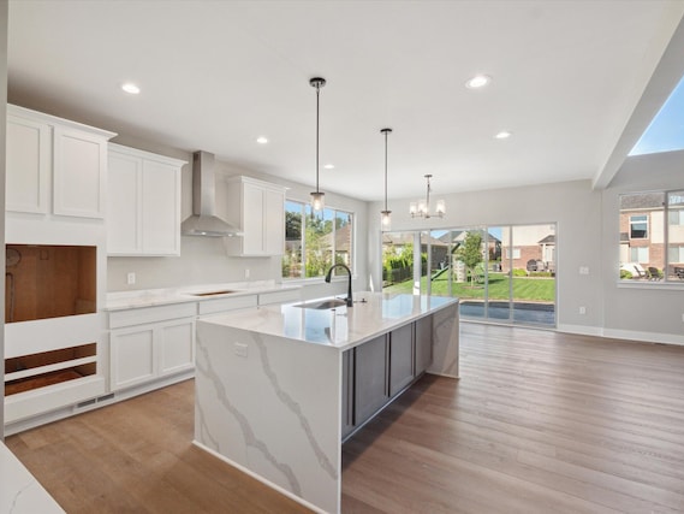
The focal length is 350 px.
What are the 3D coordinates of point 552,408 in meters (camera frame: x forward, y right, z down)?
(3.08, 1.84, 1.33)

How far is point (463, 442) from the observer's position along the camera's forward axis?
2.53 meters

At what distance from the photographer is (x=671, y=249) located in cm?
532

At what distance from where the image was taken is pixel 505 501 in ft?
6.36

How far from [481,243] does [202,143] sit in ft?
17.6

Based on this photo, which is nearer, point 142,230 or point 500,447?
point 500,447

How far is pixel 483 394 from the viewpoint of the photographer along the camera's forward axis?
3397 mm

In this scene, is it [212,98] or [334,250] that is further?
[334,250]

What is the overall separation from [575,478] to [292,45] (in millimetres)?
3204

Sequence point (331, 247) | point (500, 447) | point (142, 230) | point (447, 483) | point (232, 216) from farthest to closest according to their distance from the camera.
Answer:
point (331, 247) > point (232, 216) > point (142, 230) > point (500, 447) > point (447, 483)

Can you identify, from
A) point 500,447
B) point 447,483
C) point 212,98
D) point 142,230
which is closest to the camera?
point 447,483

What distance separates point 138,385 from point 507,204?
6.48 m

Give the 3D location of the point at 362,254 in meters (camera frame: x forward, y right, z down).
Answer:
(8.22, 0.47, -0.06)

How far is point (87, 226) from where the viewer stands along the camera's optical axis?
2.92 m

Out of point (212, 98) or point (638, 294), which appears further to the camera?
point (638, 294)

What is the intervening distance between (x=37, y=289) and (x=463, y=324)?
6.36 meters

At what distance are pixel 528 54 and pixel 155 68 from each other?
8.45 ft

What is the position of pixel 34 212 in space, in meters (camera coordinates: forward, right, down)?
(2.60, -2.35, -0.34)

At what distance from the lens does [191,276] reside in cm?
439

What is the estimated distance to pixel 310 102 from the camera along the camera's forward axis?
3.03 metres

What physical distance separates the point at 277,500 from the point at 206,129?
3351 mm

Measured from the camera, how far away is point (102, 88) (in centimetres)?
273

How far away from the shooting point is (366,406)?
2611 mm
